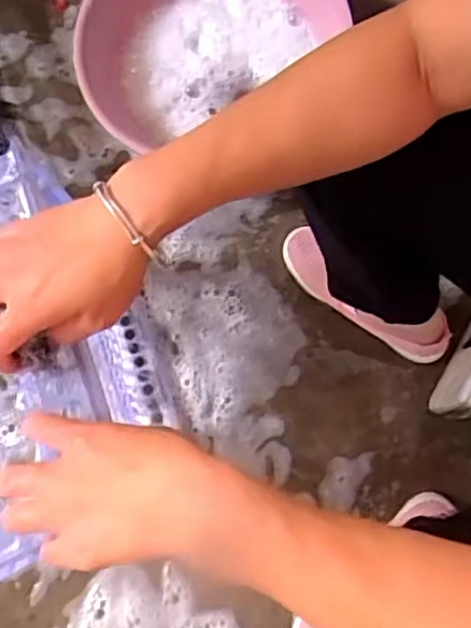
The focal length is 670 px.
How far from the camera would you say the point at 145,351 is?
2.880 ft

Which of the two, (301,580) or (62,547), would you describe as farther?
(62,547)

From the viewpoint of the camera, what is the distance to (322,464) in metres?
0.853

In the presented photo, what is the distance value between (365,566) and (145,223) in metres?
0.213

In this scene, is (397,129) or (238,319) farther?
(238,319)

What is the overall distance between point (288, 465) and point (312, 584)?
521 mm

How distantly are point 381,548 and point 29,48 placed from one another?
897mm

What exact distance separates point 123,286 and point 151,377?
0.476m

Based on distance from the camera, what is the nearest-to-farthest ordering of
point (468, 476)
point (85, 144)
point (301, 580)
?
point (301, 580) → point (468, 476) → point (85, 144)

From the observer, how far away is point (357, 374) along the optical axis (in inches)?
33.84

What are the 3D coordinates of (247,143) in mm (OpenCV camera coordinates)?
(7, -99, 384)

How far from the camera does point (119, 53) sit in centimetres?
90.6

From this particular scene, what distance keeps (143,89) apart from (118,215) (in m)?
0.566

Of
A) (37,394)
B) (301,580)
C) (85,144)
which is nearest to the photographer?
(301,580)

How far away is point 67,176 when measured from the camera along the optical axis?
96.0 cm

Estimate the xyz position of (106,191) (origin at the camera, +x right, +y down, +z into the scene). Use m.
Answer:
(-0.075, -0.071, 0.394)

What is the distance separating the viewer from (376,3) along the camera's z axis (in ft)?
3.192

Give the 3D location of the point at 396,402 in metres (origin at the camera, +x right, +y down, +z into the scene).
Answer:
(0.203, 0.111, 0.853)

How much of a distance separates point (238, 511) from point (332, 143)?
0.216 metres

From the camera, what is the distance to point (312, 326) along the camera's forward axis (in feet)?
2.886

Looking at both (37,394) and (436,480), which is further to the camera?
(436,480)

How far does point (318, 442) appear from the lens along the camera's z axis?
0.856m

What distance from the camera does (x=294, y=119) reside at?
384mm
